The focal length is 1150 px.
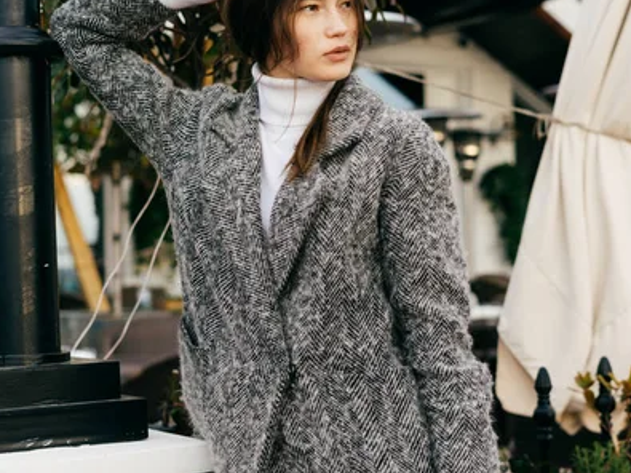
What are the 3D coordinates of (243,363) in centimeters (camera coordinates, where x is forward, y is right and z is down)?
(164, -10, 18)

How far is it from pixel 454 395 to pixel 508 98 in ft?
29.2

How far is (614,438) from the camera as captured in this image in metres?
2.88

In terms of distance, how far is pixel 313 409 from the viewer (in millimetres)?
1605

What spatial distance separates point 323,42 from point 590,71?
1.55 meters

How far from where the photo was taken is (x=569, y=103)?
3057 mm

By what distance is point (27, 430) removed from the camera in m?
1.73

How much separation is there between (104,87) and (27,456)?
0.56 metres

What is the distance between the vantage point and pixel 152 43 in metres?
2.61

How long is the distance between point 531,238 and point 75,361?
1.55 m

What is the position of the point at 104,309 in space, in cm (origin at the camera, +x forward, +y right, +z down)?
(756, -136, 47)

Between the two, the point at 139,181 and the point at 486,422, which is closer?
the point at 486,422

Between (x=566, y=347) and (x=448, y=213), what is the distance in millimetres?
1451

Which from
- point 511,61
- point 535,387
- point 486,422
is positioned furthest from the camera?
point 511,61

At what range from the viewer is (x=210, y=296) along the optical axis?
1688mm

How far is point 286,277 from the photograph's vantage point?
1.61 metres

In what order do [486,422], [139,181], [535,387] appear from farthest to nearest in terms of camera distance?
[139,181] > [535,387] > [486,422]

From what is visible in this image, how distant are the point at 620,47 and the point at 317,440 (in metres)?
1.78

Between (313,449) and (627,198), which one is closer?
(313,449)

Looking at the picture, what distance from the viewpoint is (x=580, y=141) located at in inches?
120

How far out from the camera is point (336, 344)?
160cm

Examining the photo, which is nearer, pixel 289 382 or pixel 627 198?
pixel 289 382

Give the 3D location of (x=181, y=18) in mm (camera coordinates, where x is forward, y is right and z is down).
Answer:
(2546, -295, -480)
